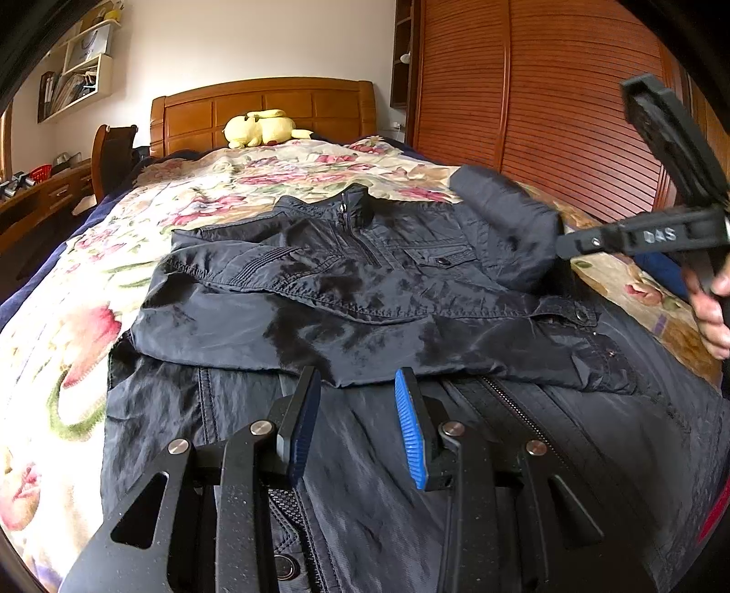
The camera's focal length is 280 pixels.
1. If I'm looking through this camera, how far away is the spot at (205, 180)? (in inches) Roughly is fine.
32 in
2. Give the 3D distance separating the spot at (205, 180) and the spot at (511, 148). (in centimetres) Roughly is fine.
114 cm
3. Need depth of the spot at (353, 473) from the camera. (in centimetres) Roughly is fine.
12 cm
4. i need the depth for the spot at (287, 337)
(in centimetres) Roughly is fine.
19 cm
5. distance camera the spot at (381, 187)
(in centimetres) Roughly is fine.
63 cm
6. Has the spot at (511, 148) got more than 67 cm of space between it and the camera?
yes
